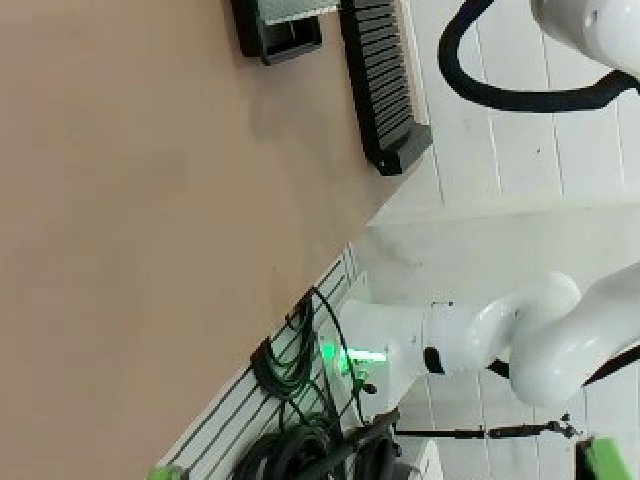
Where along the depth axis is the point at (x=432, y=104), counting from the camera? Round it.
2.14 meters
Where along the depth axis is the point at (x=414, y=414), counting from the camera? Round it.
2.47 meters
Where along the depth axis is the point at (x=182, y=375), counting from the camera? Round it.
0.54 meters
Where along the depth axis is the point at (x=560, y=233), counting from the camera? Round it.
2.04 meters
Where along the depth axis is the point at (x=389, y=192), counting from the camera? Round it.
1.01 meters
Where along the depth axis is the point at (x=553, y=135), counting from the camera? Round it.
2.01 meters
